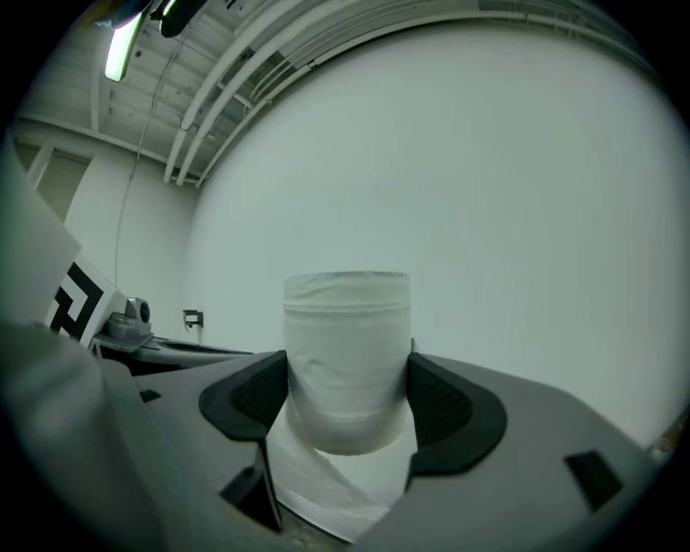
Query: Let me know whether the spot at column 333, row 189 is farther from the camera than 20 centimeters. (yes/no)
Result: Yes
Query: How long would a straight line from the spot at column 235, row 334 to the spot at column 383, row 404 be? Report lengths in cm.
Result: 64.5 centimeters
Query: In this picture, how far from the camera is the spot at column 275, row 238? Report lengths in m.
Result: 0.449 meters
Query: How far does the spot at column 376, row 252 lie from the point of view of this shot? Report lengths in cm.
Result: 29.0 centimeters
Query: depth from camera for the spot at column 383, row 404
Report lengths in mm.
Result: 70 millimeters
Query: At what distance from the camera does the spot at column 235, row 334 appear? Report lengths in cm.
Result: 52.0 centimeters
